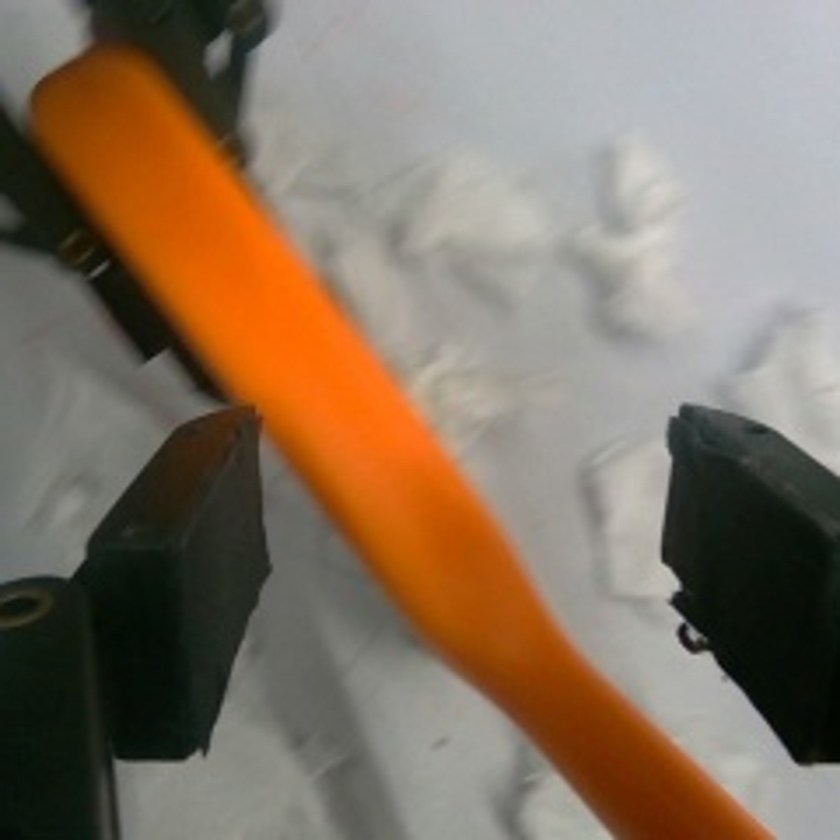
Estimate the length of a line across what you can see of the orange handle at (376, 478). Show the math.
Physical span ~ 1.9 cm
Edges: (332, 514), (431, 436)
Span in the image = sqrt((431 - 332)**2 + (514 - 436)**2) = 126 px
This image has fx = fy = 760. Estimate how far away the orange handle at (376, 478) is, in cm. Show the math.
Depth = focal length * physical span / span in the image = 760 * 1.9 / 126 = 11.5 cm
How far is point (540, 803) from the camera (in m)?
0.191
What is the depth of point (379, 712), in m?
0.193
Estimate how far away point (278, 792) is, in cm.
18.1
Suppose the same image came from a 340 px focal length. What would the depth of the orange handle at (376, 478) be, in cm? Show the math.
Depth = focal length * physical span / span in the image = 340 * 1.9 / 126 = 5.1 cm
